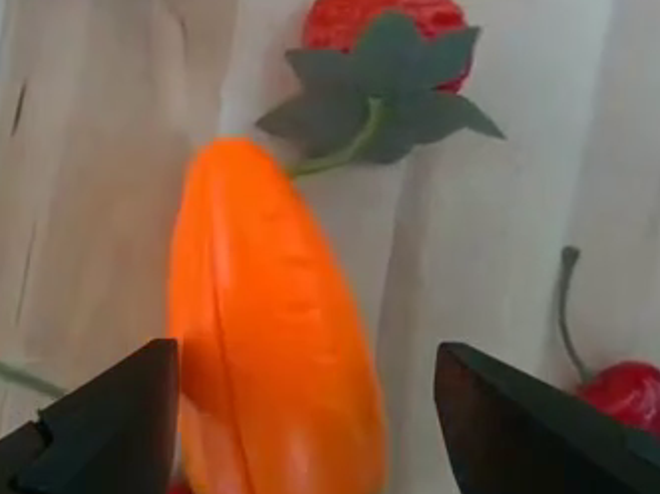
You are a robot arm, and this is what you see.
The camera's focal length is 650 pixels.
Is the thin green stem at [318, 166] inside 100 millimeters of the manipulator's finger tips? Format: JSON
Answer:
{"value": true}
Is the cherry at [633, 395] inside 40 millimeters of the manipulator's finger tips? Format: JSON
Answer:
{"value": false}
